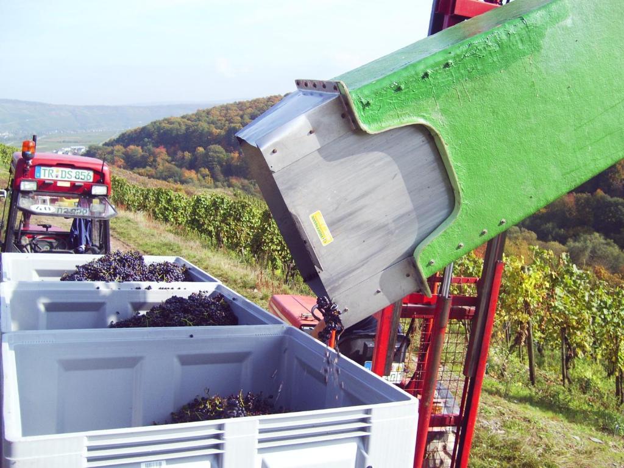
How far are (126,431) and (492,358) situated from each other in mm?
7276

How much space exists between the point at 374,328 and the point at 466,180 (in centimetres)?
182

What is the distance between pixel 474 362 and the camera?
11.0ft

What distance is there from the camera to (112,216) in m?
5.78

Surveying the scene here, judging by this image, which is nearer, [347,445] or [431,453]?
[347,445]

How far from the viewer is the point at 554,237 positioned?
95.4 feet

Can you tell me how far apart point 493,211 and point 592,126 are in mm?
581

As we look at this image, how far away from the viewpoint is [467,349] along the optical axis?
3408mm

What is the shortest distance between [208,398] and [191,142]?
140 feet

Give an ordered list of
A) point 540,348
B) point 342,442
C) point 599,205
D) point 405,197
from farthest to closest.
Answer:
point 599,205 → point 540,348 → point 405,197 → point 342,442

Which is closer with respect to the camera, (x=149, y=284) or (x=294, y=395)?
(x=294, y=395)

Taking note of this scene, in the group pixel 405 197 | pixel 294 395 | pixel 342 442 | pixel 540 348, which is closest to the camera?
pixel 342 442

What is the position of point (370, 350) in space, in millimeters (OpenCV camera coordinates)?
(398, 798, 4008)

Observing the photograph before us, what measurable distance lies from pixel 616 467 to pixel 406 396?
423cm

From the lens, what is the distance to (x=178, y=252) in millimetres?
12438

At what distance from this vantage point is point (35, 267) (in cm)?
448

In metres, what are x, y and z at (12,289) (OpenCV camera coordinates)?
(-1.73, 0.32, 3.39)

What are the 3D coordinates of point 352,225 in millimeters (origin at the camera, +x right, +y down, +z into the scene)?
(162, -33, 2340)

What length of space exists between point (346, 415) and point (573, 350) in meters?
7.37

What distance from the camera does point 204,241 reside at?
1559cm

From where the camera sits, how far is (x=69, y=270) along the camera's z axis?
4562 mm

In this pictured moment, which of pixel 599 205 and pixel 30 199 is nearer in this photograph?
pixel 30 199

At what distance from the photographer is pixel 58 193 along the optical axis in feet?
18.9
